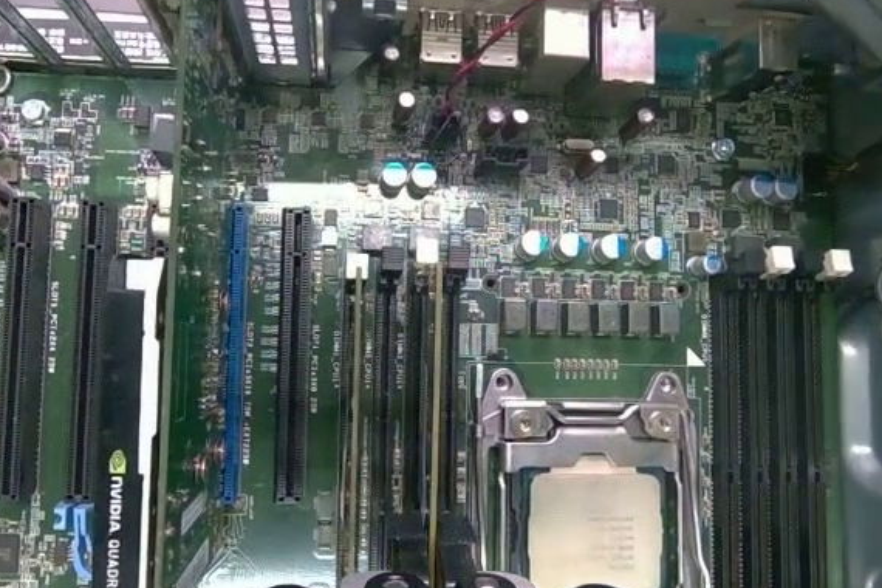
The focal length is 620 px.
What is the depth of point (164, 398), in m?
0.122
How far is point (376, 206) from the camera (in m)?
0.200
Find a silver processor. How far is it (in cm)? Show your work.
Position in the image: (601, 528)
Endpoints: (528, 530), (662, 525)
Span in pixels = √((662 - 528)² + (530 - 525)²) = 134 px
Actual span ≈ 4.4 cm
Distance from the camera = focal length × actual span / span in pixels = 620 × 4.4 / 134 = 20.4 cm
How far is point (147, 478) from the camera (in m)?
0.122
